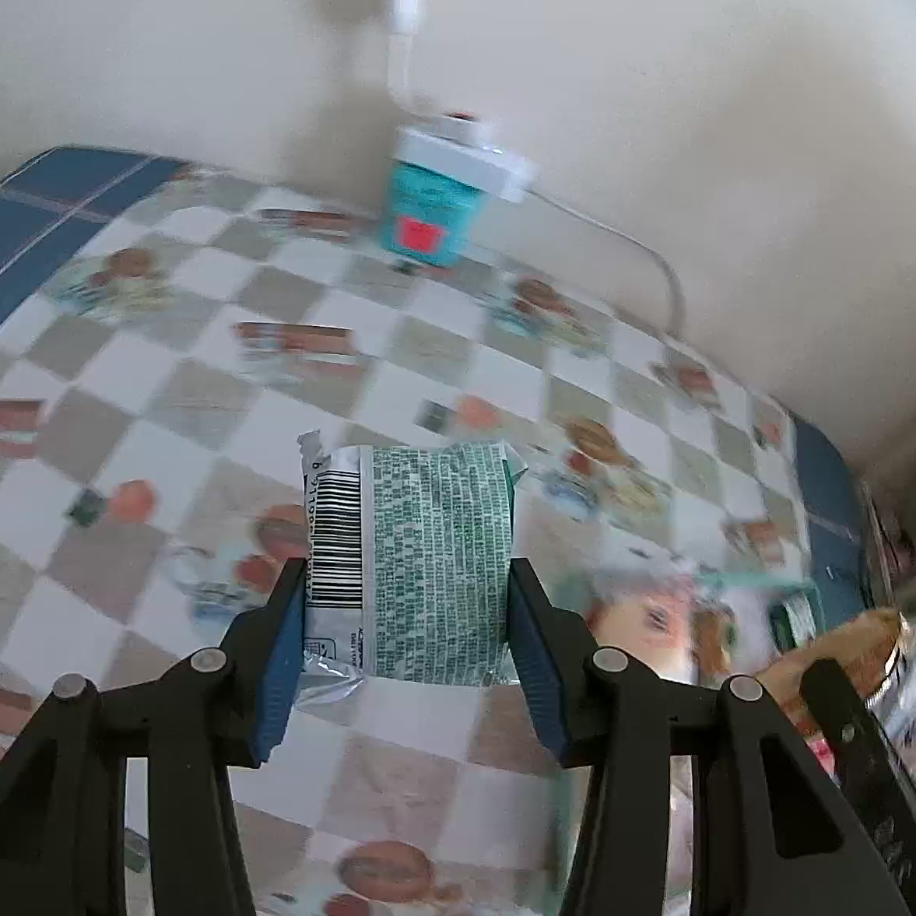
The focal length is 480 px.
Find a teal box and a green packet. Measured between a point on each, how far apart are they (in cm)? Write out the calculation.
Teal box: pixel (429, 212), depth ≈ 38.7 cm
Green packet: pixel (412, 532), depth ≈ 11.2 cm
Offset in the image plane ≈ 22.9 cm
Depth offset = 38.7 - 11.2 = 27.5 cm
Straight-line distance = √(offset in the image plane² + depth offset²) = √(22.9² + 27.5²) = 35.8 cm
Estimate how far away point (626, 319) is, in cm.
47.2
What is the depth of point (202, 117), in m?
0.420
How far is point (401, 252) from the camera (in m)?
0.438
